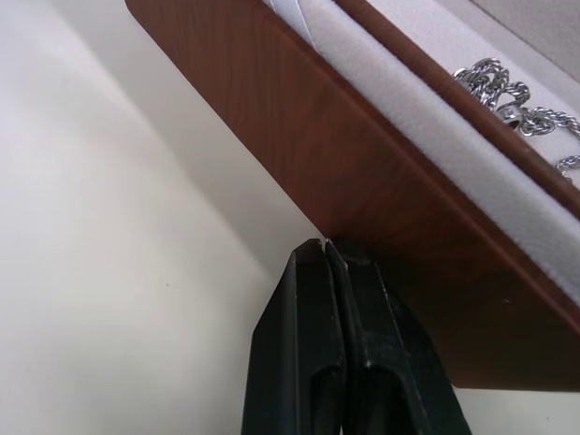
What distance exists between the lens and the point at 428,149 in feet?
0.198

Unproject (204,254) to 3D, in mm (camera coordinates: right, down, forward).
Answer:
(-23, 10, 101)

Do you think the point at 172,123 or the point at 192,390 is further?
the point at 172,123

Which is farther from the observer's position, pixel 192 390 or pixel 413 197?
pixel 192 390

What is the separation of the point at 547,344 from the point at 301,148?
60 mm

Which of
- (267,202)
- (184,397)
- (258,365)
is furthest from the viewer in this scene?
(267,202)

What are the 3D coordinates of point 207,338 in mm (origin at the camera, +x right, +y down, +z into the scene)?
(-21, 30, 92)

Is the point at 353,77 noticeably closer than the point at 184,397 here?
Yes

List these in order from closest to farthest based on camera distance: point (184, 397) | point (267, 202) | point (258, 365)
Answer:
1. point (258, 365)
2. point (184, 397)
3. point (267, 202)

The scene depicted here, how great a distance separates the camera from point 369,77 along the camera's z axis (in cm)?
6.1

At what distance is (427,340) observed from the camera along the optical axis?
6.1 centimetres

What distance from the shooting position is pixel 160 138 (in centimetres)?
11.4

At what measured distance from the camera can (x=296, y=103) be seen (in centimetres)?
7.6

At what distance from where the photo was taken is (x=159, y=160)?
0.364 feet

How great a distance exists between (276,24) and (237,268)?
6.1 centimetres

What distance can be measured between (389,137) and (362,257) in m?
0.024

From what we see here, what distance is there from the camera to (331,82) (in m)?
0.065

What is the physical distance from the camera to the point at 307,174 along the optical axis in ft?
0.295

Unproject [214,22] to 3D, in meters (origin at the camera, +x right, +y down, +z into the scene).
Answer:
(-0.017, -0.045, 0.084)

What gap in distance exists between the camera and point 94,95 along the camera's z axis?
118 mm

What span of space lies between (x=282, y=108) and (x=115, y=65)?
2.97 inches

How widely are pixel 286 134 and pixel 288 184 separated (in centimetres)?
2.0

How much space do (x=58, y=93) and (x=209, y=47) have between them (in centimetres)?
5.7
